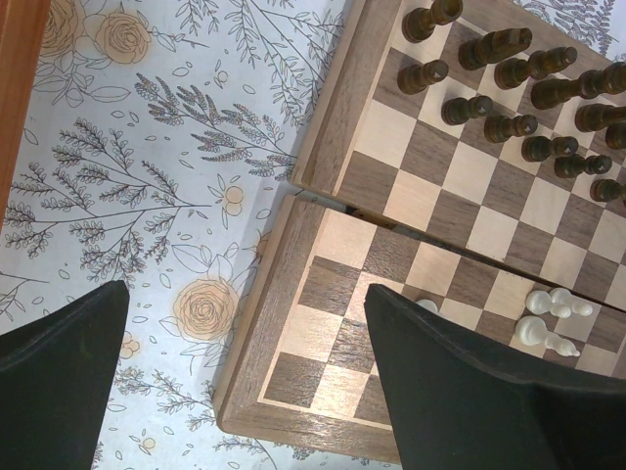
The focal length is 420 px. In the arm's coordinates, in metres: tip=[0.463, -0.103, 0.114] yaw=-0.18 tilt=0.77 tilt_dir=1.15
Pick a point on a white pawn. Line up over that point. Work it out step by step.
White pawn: at (533, 333)
Where the gripper would land: (209, 247)
Error right in the picture ≈ 0.204 m
Error up in the picture ≈ -0.056 m
Picture right, in the arm's axes = (cos(yaw), sin(yaw)) = (cos(-0.18), sin(-0.18)) = (0.984, -0.179)
Picture up, in the arm's axes = (-sin(yaw), cos(yaw)) = (0.179, 0.984)
Move = error right × picture right + error up × picture up = 0.204 × (0.984, -0.179) + (-0.056) × (0.179, 0.984) = (0.191, -0.092) m
New position = tip + move = (0.463, -0.103) + (0.191, -0.092) = (0.654, -0.195) m
Length of the move = √(0.191² + (-0.092)²) = 0.212 m
Lined up before moving (within 0.02 m)? 0.212 ≥ 0.02, so no
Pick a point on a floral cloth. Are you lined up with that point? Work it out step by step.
Floral cloth: at (178, 83)
Where the gripper would land: (209, 247)
Error right in the picture ≈ -0.017 m
Error up in the picture ≈ 0.094 m
Picture right, in the arm's axes = (cos(yaw), sin(yaw)) = (cos(-0.18), sin(-0.18)) = (0.984, -0.179)
Picture up, in the arm's axes = (-sin(yaw), cos(yaw)) = (0.179, 0.984)
Move = error right × picture right + error up × picture up = -0.017 × (0.984, -0.179) + 0.094 × (0.179, 0.984) = (0.000, 0.096) m
New position = tip + move = (0.463, -0.103) + (0.000, 0.096) = (0.463, -0.007) m
Length of the move = √(0.000² + 0.096²) = 0.096 m
Lined up (within 0.02 m)? 0.096 ≥ 0.02, so no
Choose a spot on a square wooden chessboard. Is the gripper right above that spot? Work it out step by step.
Square wooden chessboard: at (415, 168)
Where the gripper would land: (209, 247)
Error right in the picture ≈ 0.116 m
Error up in the picture ≈ 0.048 m
Picture right, in the arm's axes = (cos(yaw), sin(yaw)) = (cos(-0.18), sin(-0.18)) = (0.984, -0.179)
Picture up, in the arm's axes = (-sin(yaw), cos(yaw)) = (0.179, 0.984)
Move = error right × picture right + error up × picture up = 0.116 × (0.984, -0.179) + 0.048 × (0.179, 0.984) = (0.123, 0.026) m
New position = tip + move = (0.463, -0.103) + (0.123, 0.026) = (0.586, -0.077) m
Length of the move = √(0.123² + 0.026²) = 0.126 m
Lined up (within 0.02 m)? 0.126 ≥ 0.02, so no
